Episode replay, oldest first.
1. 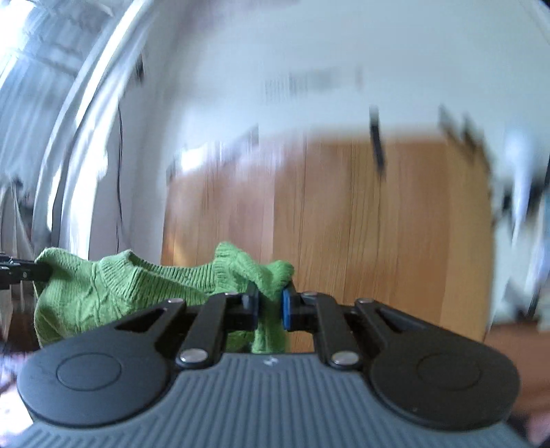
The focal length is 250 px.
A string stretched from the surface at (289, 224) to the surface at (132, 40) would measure 116.6 cm.
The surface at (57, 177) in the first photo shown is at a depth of 91.9 cm.
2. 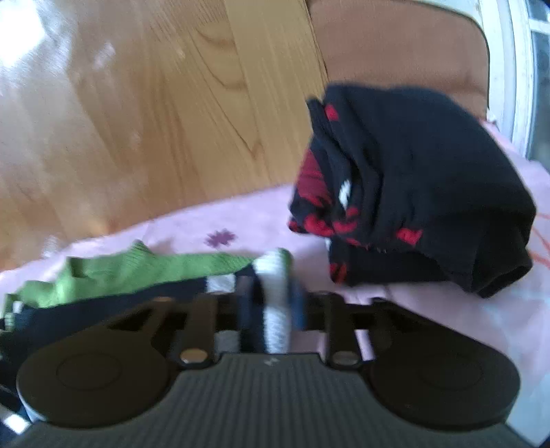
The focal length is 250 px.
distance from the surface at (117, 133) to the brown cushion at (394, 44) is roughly 39.0 cm
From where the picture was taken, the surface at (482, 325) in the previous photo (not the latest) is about 33.0 cm away.
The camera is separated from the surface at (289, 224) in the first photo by 56.5 cm.
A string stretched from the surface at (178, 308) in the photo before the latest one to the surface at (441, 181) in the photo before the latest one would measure 49.9 cm.
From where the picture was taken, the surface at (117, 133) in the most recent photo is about 29.8 cm away.
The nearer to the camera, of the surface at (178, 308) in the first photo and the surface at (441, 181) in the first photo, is the surface at (178, 308) in the first photo.
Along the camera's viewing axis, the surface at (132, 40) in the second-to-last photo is 90.2 cm out.
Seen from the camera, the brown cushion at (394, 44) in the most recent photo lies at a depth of 26.0 cm.
